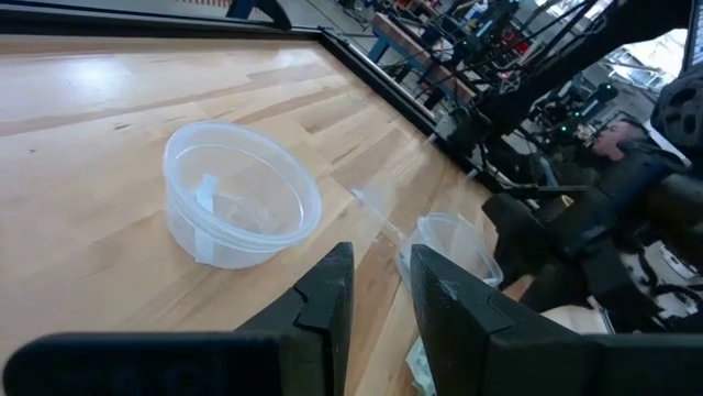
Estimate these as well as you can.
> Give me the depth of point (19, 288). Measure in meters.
0.17 meters
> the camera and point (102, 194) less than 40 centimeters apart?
yes
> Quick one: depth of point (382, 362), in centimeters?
26 centimeters
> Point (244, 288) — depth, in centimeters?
24 centimeters
